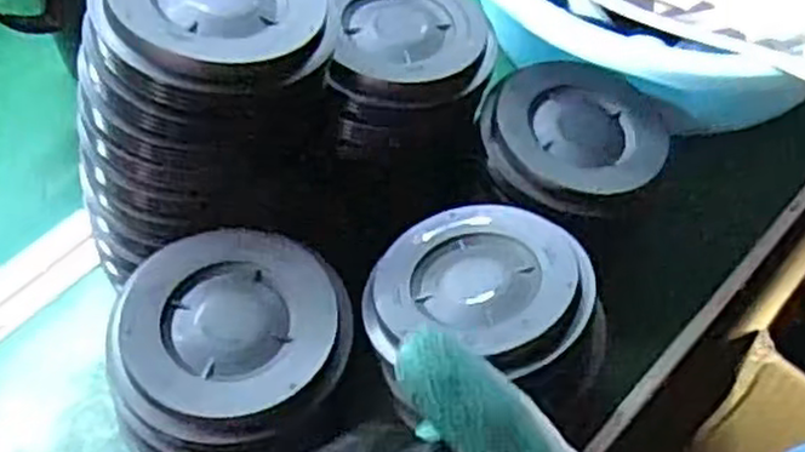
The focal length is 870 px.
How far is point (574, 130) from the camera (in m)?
0.533
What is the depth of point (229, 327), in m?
0.435
